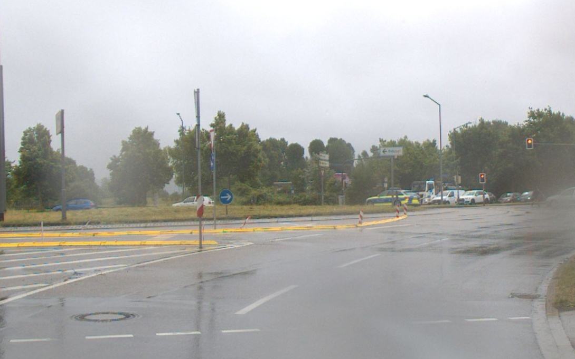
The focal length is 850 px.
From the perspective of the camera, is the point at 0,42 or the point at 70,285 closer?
the point at 70,285

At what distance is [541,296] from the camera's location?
12044 mm

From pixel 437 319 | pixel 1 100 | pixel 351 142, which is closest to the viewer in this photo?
pixel 437 319

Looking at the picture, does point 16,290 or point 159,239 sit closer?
point 16,290

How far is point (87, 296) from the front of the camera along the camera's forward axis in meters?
12.1

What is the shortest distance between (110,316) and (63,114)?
23.6 m

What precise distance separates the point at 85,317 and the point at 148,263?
22.8 ft

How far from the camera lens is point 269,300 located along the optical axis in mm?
11539

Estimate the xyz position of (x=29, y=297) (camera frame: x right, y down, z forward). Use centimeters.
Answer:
(-359, 157, 1216)

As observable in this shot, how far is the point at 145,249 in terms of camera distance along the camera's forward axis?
20887 millimetres

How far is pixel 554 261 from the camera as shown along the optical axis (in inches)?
667

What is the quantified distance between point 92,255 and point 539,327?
461 inches

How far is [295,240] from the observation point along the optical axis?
23.3m

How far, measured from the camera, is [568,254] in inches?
702

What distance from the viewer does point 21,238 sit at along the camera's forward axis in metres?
25.7

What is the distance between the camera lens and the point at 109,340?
850 centimetres

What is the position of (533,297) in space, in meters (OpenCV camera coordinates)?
(3.52, 1.61, 11.98)

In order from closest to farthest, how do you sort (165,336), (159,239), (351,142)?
(165,336)
(159,239)
(351,142)

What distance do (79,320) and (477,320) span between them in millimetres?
4560

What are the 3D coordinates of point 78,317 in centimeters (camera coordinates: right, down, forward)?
(-242, 153, 1009)

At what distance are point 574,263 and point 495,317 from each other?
5370mm

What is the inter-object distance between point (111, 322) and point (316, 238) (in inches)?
571

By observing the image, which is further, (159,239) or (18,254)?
(159,239)
